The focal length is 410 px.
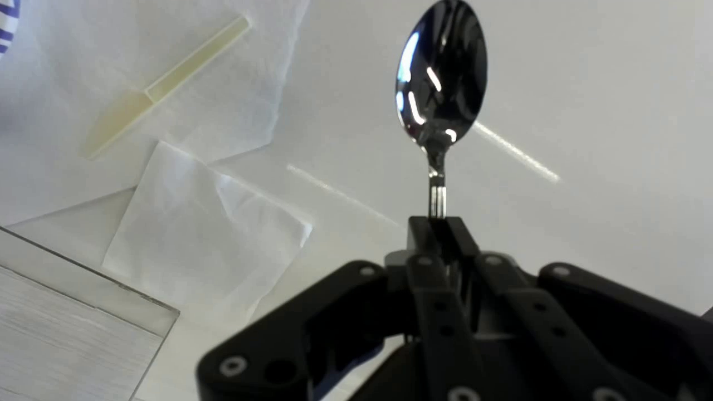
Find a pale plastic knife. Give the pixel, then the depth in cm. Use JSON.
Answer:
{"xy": [167, 86], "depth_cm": 26.7}

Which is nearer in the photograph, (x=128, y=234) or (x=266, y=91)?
(x=266, y=91)

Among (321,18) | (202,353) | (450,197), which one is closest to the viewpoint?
(321,18)

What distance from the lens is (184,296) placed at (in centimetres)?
33.2

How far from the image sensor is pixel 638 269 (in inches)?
13.15

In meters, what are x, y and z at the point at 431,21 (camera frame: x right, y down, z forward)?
(0.027, -0.068, 0.154)

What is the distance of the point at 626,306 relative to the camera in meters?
0.10

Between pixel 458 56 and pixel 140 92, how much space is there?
215 mm

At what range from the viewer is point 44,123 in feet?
0.90

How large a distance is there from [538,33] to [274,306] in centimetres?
27.8

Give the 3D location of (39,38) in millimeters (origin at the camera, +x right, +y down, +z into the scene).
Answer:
(-199, -102, 254)

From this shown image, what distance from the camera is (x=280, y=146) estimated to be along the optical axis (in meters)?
0.28

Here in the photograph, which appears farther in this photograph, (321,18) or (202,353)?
(202,353)

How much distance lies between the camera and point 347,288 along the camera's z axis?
110 mm

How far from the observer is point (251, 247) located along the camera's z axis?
315 millimetres

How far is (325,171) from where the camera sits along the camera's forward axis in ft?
0.96

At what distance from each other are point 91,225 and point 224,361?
0.28 meters

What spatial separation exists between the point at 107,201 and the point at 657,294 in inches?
17.46
